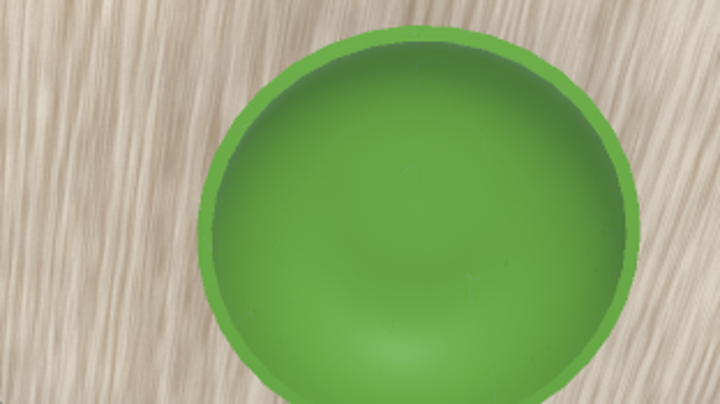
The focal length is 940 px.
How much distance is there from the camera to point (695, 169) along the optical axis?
216mm

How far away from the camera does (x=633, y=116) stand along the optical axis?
0.213 m

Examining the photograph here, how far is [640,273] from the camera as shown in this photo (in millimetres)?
225

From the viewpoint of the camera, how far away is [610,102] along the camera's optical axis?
212mm

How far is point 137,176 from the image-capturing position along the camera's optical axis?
0.219 metres

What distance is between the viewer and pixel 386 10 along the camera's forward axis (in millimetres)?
206

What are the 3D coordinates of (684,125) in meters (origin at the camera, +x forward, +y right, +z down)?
(0.213, 0.075, -0.018)

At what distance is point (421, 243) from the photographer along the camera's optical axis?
219 millimetres

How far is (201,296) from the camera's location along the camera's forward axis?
0.749ft

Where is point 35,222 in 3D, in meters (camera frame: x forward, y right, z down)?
(0.223, -0.074, 0.005)
